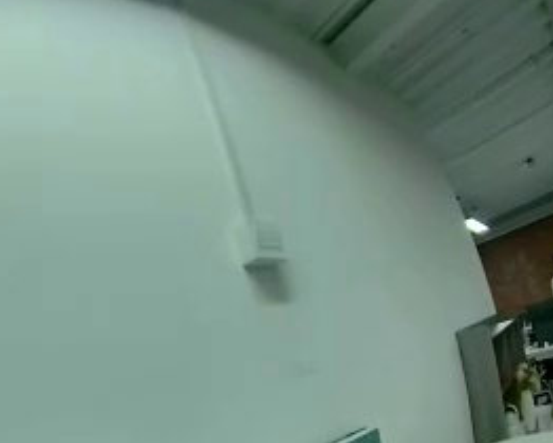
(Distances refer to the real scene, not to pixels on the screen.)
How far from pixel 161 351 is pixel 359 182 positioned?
35.77 inches

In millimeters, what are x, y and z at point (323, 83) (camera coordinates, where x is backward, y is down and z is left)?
(-1396, -584, -214)

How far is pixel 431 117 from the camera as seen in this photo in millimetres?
2643

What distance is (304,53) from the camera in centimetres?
145.2

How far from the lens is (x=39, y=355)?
29.5 centimetres

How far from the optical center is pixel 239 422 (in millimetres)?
443

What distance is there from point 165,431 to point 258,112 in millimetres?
812

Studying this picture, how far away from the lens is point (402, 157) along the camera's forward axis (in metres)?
1.662

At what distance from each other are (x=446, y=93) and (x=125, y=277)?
2.713 m

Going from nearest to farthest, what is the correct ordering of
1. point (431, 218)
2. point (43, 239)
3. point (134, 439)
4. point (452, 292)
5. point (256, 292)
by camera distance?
point (134, 439)
point (43, 239)
point (256, 292)
point (452, 292)
point (431, 218)

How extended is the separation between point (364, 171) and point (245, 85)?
0.521 meters

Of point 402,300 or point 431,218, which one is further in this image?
point 431,218

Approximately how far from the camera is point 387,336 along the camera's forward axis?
0.850 metres

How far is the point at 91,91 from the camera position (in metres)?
0.556

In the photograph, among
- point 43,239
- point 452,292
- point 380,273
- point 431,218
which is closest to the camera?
point 43,239

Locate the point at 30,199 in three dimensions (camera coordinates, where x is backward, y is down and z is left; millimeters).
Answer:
(-381, -50, 349)

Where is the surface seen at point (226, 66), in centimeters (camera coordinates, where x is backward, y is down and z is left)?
(-93.2, -46.1, 12.6)

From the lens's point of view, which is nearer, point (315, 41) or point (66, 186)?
point (66, 186)

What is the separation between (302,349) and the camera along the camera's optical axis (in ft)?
2.001

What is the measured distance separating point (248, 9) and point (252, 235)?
1.189 m

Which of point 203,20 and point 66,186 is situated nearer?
point 66,186

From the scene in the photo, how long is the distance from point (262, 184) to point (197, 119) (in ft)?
0.688

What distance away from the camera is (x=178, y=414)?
1.258ft
